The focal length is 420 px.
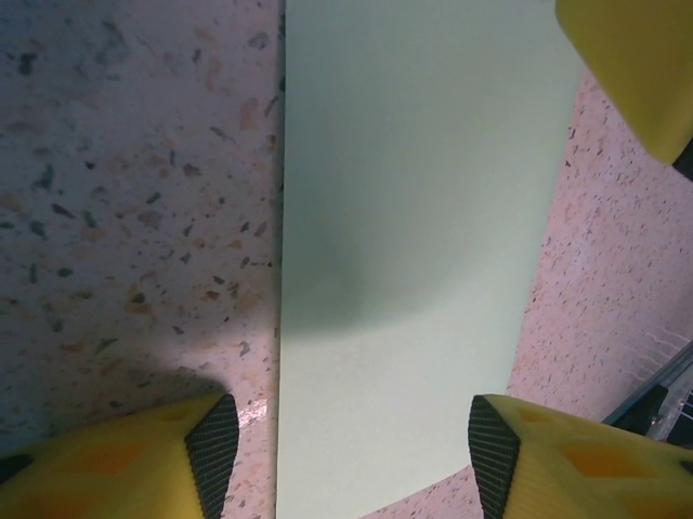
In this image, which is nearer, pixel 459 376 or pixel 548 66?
pixel 548 66

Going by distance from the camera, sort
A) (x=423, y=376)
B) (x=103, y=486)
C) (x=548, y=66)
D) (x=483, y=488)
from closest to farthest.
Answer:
(x=103, y=486) → (x=483, y=488) → (x=548, y=66) → (x=423, y=376)

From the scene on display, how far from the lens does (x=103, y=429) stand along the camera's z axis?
0.071 m

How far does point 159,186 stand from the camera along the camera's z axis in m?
0.066

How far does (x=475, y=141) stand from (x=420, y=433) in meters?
0.105

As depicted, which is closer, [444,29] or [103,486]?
[103,486]

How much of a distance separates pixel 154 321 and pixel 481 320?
0.356 feet

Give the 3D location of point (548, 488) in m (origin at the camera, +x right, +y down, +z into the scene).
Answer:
(0.028, 0.032, 0.058)

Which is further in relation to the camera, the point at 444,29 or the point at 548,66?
the point at 548,66

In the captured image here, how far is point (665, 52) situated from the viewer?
0.062m

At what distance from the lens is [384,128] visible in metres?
0.088

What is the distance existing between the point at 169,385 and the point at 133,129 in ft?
0.158

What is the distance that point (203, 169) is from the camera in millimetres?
69

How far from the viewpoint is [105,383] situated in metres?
0.073

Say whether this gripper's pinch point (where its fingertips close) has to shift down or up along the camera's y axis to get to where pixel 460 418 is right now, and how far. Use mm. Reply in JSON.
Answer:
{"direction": "down", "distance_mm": 30}

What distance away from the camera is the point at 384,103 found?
0.280ft

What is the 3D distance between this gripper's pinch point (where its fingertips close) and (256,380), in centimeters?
2.3

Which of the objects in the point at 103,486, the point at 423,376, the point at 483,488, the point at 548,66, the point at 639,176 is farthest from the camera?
the point at 639,176

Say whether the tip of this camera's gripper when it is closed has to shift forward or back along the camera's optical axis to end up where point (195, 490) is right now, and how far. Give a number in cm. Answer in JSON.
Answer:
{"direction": "back", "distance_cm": 2.2}

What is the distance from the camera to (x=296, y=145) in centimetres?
7.7

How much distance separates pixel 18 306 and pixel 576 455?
0.088m

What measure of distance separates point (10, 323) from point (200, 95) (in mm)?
44

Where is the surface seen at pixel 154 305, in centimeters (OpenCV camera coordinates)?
(-3.4, 0.8, 7.3)

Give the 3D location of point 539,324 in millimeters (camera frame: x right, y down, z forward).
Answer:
(83, 28, 180)

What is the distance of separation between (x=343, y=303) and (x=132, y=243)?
5.0 cm

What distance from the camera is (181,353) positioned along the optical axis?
3.16 inches

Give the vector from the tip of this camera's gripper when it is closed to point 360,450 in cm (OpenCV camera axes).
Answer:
(0.3, 2.6, 3.9)
